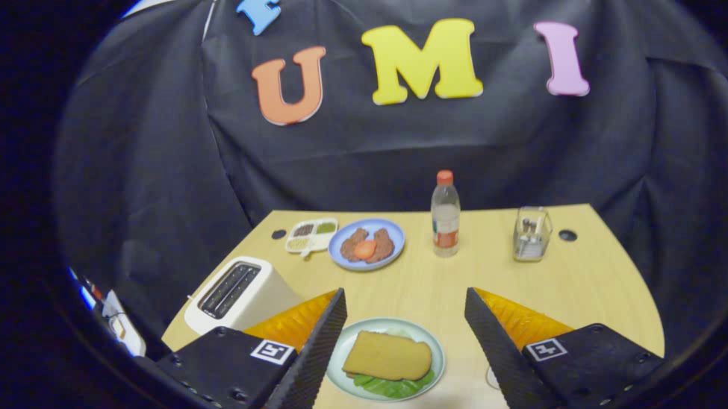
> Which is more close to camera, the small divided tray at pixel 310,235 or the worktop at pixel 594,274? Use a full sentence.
From the camera's viewpoint, the closer of the small divided tray at pixel 310,235 and the worktop at pixel 594,274 is the worktop.
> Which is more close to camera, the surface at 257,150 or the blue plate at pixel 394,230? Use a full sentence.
From the camera's viewpoint, the closer of the surface at 257,150 and the blue plate at pixel 394,230 is the blue plate at pixel 394,230.
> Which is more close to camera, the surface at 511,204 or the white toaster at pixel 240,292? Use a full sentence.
From the camera's viewpoint, the closer of the surface at 511,204 and the white toaster at pixel 240,292 is the white toaster at pixel 240,292.
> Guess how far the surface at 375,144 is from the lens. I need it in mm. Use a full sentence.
The surface at 375,144 lies at roughly 798 mm from the camera.
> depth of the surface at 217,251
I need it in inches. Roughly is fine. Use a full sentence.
The camera is separated from the surface at 217,251 by 39 in.
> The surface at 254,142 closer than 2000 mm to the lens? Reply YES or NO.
YES
